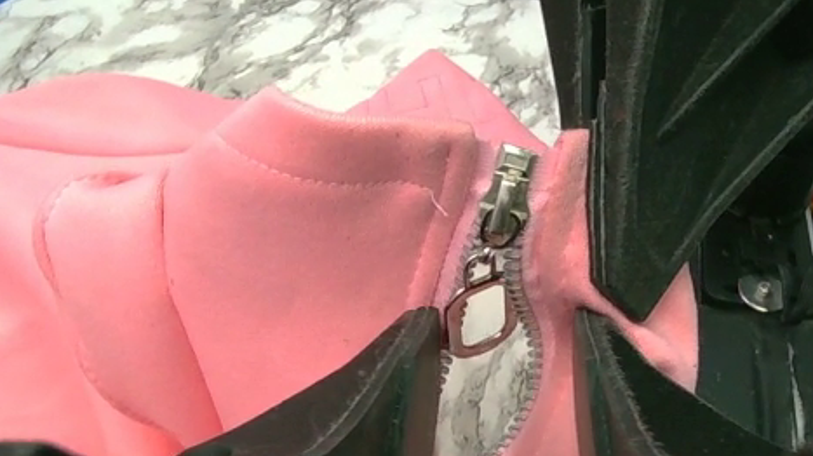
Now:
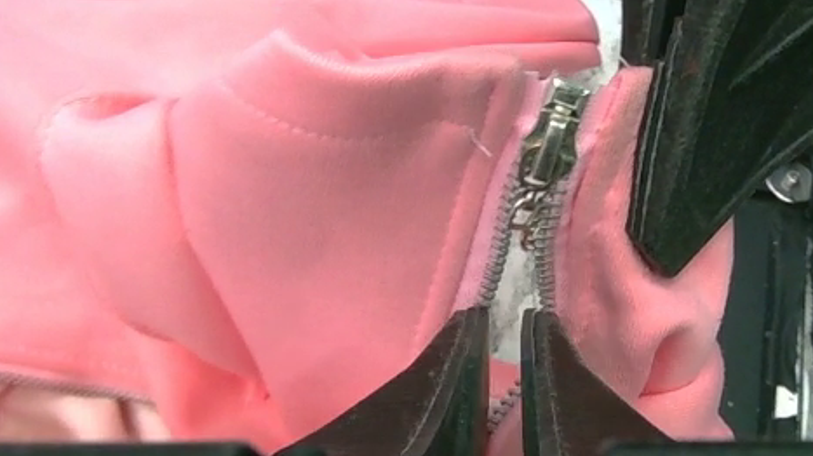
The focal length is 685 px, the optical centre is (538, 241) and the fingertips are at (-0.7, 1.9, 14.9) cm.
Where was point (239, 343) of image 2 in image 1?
[209, 408]
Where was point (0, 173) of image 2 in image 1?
[3, 299]
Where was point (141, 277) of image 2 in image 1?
[125, 338]
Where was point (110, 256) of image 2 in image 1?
[98, 313]
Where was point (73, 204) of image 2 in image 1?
[70, 265]
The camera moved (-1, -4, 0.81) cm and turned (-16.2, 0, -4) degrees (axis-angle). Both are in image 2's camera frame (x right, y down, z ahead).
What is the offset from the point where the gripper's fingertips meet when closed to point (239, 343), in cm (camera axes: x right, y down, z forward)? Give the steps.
Match in image 1: (209, 408)
Lens distortion: small
Without the rotation = (209, 408) rotated by (16.2, 0, 4) degrees = (213, 189)
Disparity in y = 189 - 343 = -154 px
Pixels from centre = 189 - 241 = -52 px
Depth = (focal length * move down - pixels from centre * move ahead) / disparity = (685 * (-4) - (-52) * 0.81) / (-154) = (-2740 - (-42.12)) / (-154) = -2697.88 / (-154) = 17.5 cm
Right of the camera = (x - centre x) * depth / focal length = (239 - 538) * 17.5 / 685 = -7.6 cm
Down from the camera = (y - centre y) * depth / focal length = (343 - 241) * 17.5 / 685 = 2.6 cm
Offset = (right, down, depth) - fingertips = (-7.6, 2.6, 17.5) - (-0.7, 1.9, 14.9) = (-6.9, 0.7, 2.6) cm
Between the fingers? no
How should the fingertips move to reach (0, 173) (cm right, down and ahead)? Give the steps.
Match in image 1: (3, 299)
Lens distortion: small
Without the rotation = (3, 299) rotated by (16.2, 0, 4) degrees = (-6, 65)
Disparity in y = 65 - 173 = -108 px
Pixels from centre = 65 - 241 = -176 px
Depth = (focal length * move down - pixels from centre * move ahead) / disparity = (685 * (-4) - (-176) * 0.81) / (-108) = (-2740 - (-142.56)) / (-108) = -2597.44 / (-108) = 24.1 cm
Right of the camera: about -19.2 cm
Down from the camera: about -2.5 cm
Offset = (right, down, depth) - fingertips = (-19.2, -2.5, 24.1) - (-0.7, 1.9, 14.9) = (-18.5, -4.4, 9.2) cm
Between the fingers? no
